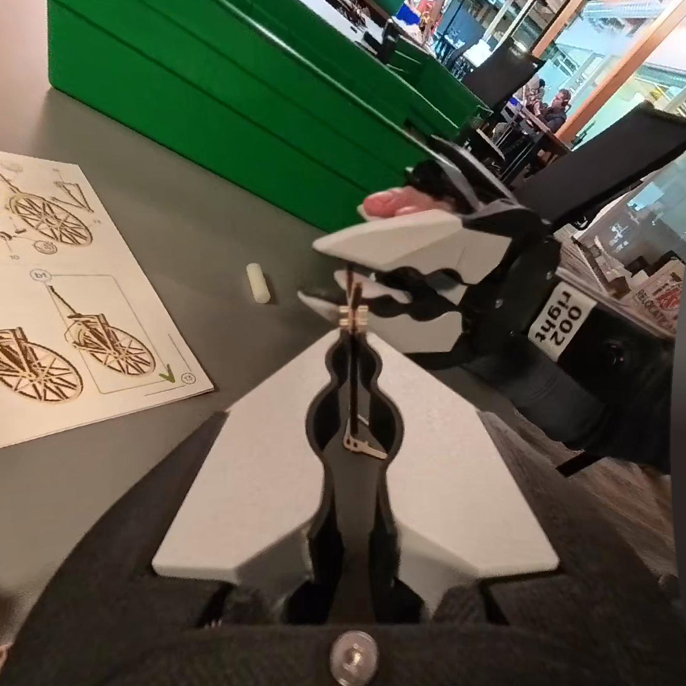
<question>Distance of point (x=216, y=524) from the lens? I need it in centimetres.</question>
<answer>~6.9 centimetres</answer>
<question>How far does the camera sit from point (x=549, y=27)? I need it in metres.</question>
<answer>~5.195 metres</answer>
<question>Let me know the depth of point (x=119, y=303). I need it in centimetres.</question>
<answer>~20.5 centimetres</answer>
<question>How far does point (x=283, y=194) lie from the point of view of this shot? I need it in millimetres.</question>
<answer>~346 millimetres</answer>
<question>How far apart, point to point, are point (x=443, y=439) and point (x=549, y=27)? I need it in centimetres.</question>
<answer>~679.0 centimetres</answer>
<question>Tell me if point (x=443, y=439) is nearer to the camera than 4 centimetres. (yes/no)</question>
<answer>no</answer>
